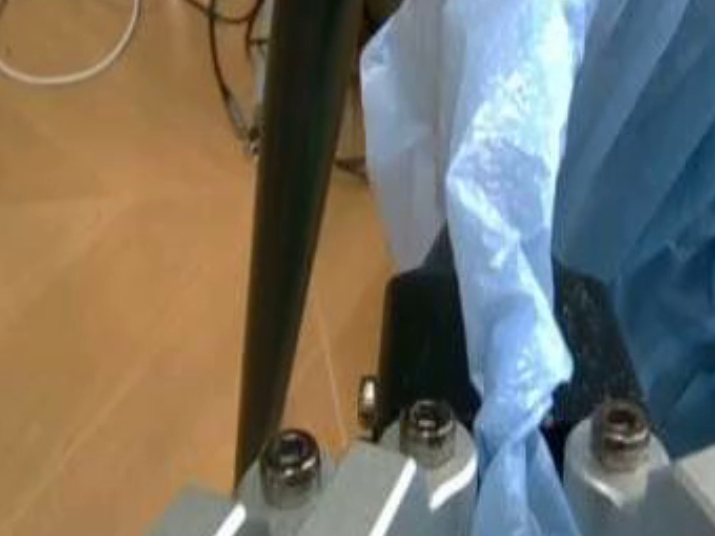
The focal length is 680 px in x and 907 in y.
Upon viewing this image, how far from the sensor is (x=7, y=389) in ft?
2.295

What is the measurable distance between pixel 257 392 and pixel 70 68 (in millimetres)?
609

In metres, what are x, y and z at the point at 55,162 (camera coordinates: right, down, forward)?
(-0.358, -0.095, 0.854)

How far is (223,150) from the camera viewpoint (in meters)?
0.905

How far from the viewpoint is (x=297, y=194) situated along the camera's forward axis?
39.6 cm

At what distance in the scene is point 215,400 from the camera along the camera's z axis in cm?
72.1

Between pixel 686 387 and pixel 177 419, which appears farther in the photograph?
pixel 177 419

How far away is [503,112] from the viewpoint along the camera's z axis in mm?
87

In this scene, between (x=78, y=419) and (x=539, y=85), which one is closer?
(x=539, y=85)

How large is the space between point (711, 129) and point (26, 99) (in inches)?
35.70

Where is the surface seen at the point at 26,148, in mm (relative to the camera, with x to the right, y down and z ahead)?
(-395, -109, 861)

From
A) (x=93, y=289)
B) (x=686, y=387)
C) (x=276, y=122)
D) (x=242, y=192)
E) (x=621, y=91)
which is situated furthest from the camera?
(x=242, y=192)

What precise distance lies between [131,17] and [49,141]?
217mm

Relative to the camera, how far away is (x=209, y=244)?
0.823 meters

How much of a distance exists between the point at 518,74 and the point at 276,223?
0.325 meters

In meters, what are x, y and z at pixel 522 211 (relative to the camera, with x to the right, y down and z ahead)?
(0.021, -0.005, 0.086)

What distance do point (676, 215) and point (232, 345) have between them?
24.77 inches

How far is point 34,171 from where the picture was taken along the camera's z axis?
84.2 cm

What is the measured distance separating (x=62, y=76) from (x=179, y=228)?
255 mm

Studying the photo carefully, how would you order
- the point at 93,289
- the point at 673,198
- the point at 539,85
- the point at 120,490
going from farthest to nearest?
the point at 93,289
the point at 120,490
the point at 673,198
the point at 539,85

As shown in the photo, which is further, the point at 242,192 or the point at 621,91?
the point at 242,192

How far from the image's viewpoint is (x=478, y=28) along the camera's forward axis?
0.304 ft

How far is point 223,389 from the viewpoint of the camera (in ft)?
2.389
